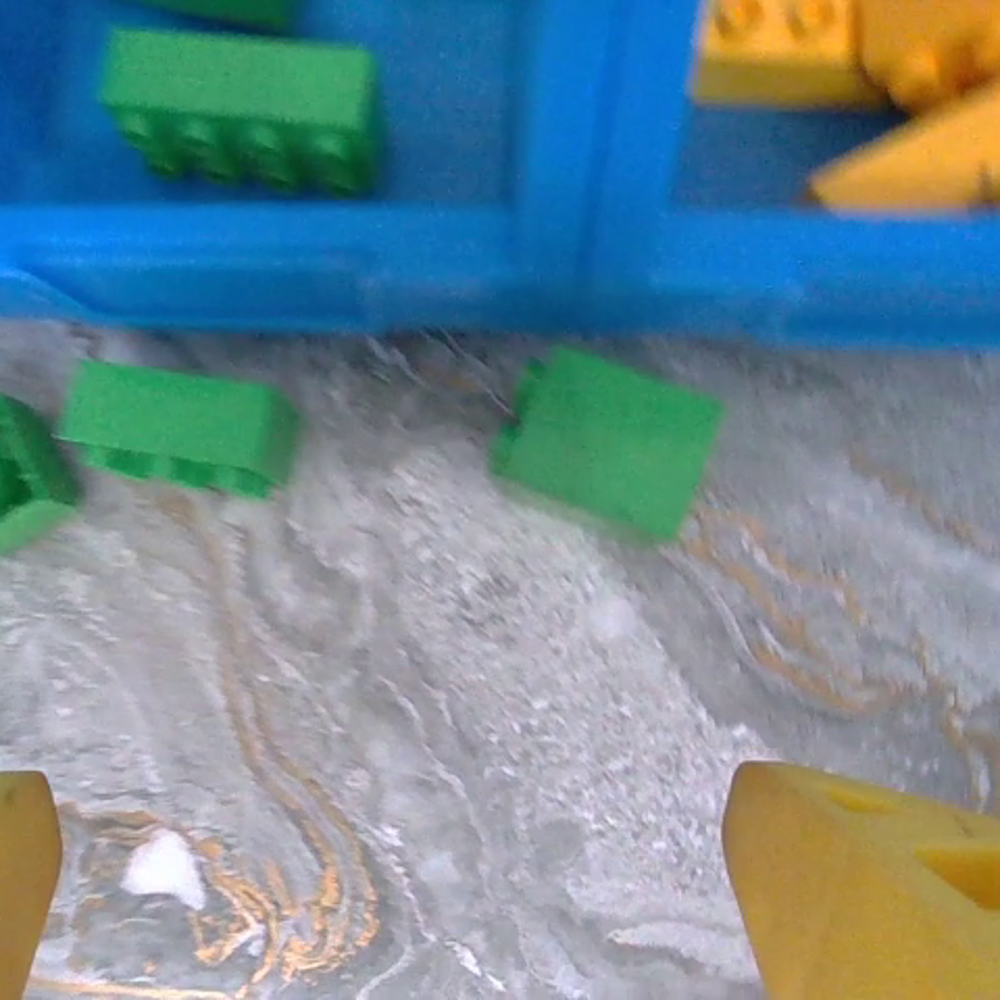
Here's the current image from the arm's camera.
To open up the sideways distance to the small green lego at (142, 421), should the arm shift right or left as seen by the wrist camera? Right
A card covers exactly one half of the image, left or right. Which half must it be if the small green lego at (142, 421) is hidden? Left
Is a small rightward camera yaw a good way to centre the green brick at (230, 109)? No
